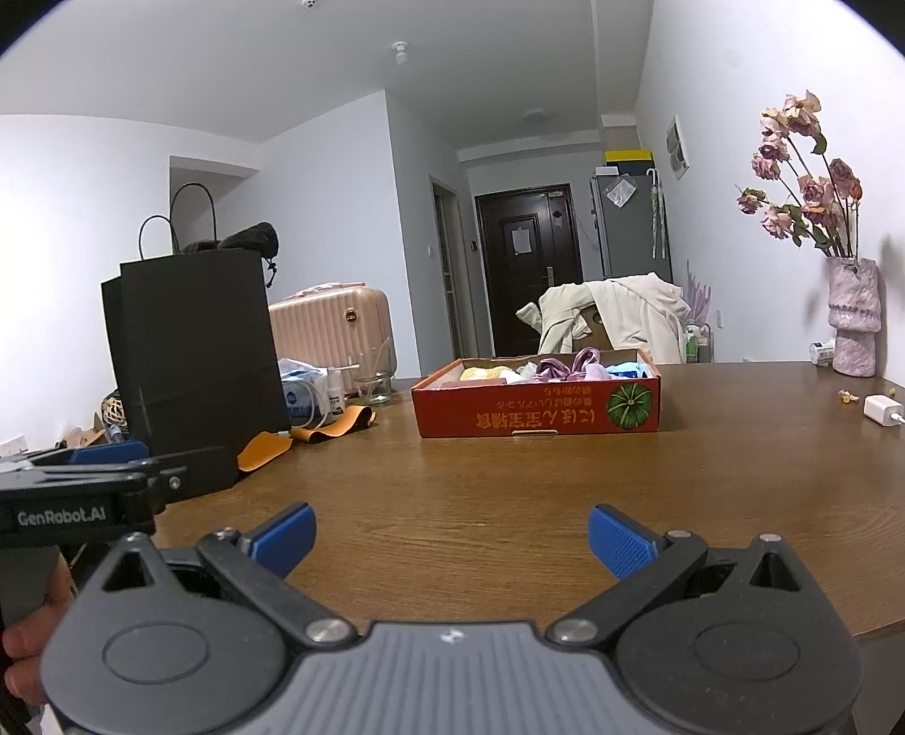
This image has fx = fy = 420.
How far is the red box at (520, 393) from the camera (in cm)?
54.7
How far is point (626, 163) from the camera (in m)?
2.74
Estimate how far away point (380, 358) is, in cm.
89.6
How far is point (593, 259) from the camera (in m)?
4.53
